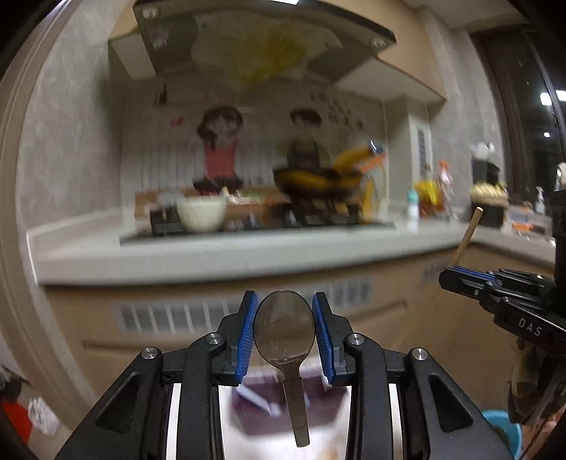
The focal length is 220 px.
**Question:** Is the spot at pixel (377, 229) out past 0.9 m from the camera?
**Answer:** no

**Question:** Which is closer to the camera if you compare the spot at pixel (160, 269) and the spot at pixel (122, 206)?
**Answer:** the spot at pixel (160, 269)

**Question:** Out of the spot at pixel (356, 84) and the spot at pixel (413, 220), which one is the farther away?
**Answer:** the spot at pixel (356, 84)

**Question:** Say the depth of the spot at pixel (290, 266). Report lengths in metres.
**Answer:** 0.388 m

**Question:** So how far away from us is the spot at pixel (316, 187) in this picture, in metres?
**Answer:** 0.594 m

